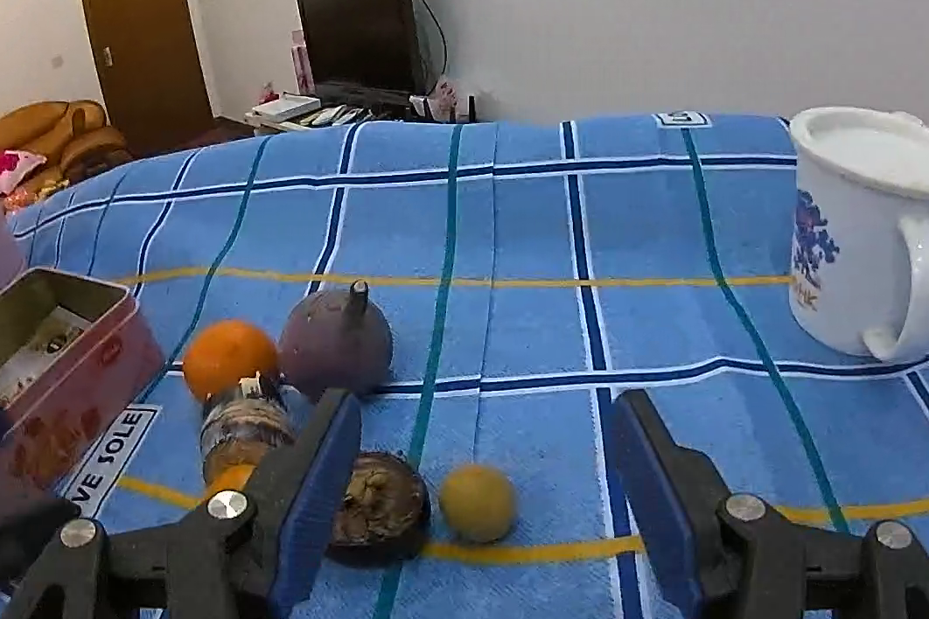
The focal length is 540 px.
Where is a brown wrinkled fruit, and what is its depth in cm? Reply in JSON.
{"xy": [380, 504], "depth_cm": 15.5}
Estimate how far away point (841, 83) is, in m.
0.900
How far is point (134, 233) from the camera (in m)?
0.359
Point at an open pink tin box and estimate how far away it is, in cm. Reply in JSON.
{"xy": [66, 351], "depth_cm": 19.9}
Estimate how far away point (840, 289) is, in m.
0.201
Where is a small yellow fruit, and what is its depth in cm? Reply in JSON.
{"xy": [478, 501], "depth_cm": 15.9}
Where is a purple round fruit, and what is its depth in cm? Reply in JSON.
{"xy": [338, 342], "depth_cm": 21.1}
